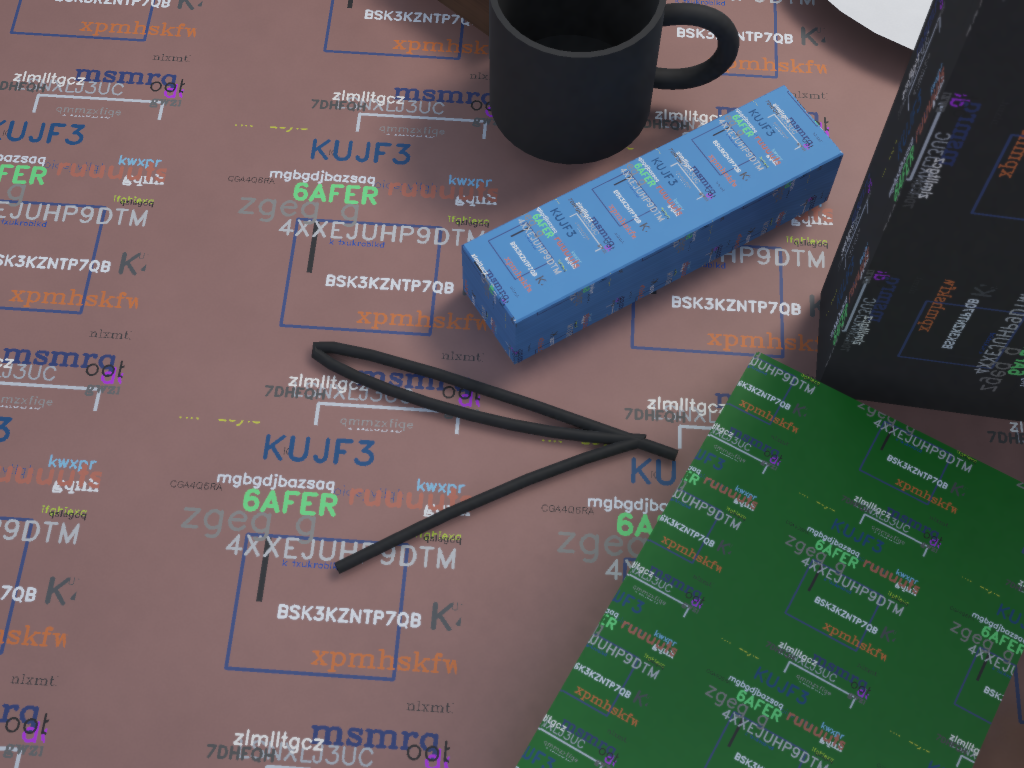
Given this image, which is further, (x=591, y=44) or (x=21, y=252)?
(x=591, y=44)

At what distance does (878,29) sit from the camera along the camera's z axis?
714mm

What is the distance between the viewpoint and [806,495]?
0.586m

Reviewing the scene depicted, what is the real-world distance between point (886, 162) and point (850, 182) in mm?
156

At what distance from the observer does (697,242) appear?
64.7 cm

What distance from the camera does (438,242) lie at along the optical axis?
677 millimetres

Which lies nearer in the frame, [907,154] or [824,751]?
[907,154]

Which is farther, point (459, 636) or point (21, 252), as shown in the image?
point (21, 252)

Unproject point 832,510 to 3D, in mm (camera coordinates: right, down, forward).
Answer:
(128, 51, 584)

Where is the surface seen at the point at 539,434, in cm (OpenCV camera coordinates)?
(1.2, 2.2, 62.8)

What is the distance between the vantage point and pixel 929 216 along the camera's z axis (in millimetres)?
515

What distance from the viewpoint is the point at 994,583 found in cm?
57.0

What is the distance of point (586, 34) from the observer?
2.387ft

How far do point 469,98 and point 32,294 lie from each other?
227 mm

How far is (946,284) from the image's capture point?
551 millimetres

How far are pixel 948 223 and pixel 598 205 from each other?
0.563ft

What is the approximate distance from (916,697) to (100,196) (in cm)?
42.5
